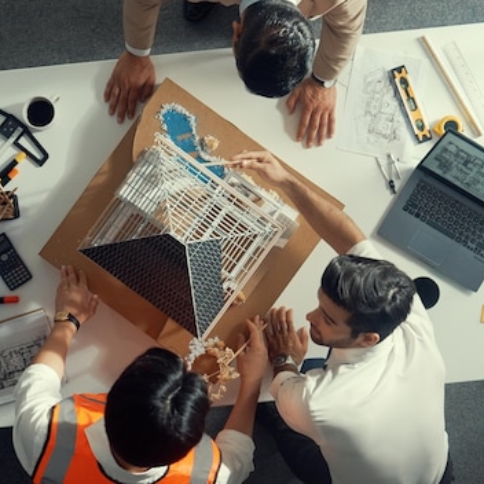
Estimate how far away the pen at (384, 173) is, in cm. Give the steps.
Edge pixels: (377, 156), (394, 194)
True size across the view ≈ 11.7 cm
Apparent size = √((394 − 377)² + (194 − 156)²) = 42 px
Focal length ≈ 660 px
Distance from the camera = focal length × true size / apparent size = 660 × 11.7 / 42 = 183.9 cm
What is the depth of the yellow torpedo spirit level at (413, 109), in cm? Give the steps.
Edge pixels: (395, 67), (423, 142)
True size across the view ≈ 22.5 cm
Apparent size = √((423 − 395)² + (142 − 67)²) = 80 px
Distance from the camera = focal length × true size / apparent size = 660 × 22.5 / 80 = 185.6 cm
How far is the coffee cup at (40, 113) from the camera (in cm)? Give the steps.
Edge pixels: (22, 113), (56, 113)
True size across the view ≈ 9.1 cm
Apparent size = 56 − 22 = 34 px
Distance from the camera = focal length × true size / apparent size = 660 × 9.1 / 34 = 176.6 cm
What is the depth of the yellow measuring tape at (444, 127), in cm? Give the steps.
Edge pixels: (430, 129), (461, 122)
True size across the view ≈ 8.8 cm
Apparent size = √((461 − 430)² + (129 − 122)²) = 32 px
Distance from the camera = focal length × true size / apparent size = 660 × 8.8 / 32 = 181.5 cm
